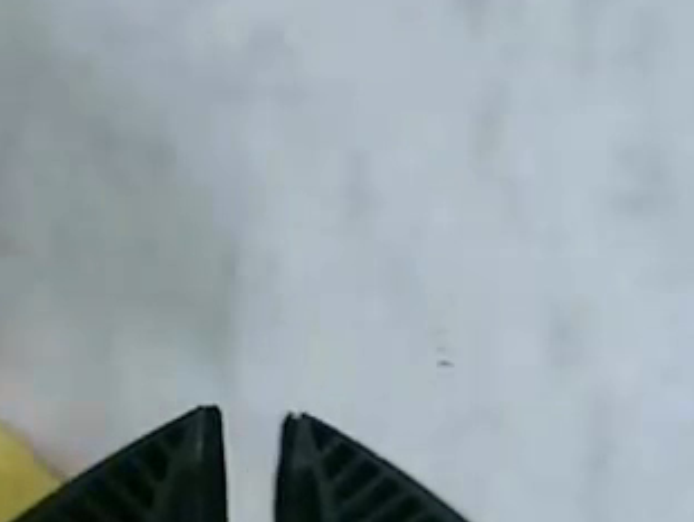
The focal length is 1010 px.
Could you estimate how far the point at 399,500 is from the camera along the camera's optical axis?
10.9 centimetres

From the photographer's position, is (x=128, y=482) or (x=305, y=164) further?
(x=305, y=164)

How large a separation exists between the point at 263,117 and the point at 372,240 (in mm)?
23

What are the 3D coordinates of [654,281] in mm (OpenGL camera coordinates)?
(43, -3, -145)

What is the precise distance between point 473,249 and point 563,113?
0.072 feet

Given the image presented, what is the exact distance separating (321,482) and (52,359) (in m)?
0.052

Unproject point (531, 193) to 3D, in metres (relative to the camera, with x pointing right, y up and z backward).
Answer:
(0.025, 0.009, -0.142)

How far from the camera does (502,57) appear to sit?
139 millimetres

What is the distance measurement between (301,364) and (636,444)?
50 mm

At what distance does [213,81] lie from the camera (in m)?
0.138

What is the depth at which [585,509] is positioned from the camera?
5.91 inches

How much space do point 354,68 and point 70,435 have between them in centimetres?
6.7

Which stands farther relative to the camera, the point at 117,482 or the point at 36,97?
the point at 36,97

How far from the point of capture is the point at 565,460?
0.149 m

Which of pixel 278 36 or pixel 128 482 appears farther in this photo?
pixel 278 36

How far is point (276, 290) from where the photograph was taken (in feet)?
0.469

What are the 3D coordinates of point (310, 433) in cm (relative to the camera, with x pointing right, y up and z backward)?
(-0.4, -2.1, -12.2)

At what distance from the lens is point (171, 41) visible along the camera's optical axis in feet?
0.449

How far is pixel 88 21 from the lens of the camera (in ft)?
0.446

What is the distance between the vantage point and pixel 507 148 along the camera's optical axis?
14.1 centimetres

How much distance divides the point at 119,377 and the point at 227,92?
0.143 feet
